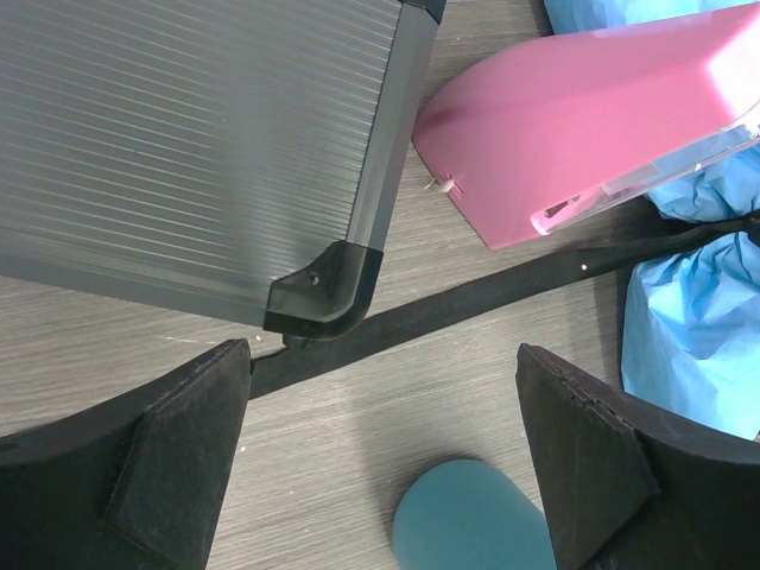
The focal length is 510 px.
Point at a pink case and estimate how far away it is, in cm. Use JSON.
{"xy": [549, 124], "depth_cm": 24.0}
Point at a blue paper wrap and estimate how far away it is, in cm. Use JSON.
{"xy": [732, 335], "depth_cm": 33.2}
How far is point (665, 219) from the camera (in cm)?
37.5
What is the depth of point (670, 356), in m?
0.343
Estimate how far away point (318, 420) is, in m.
0.347
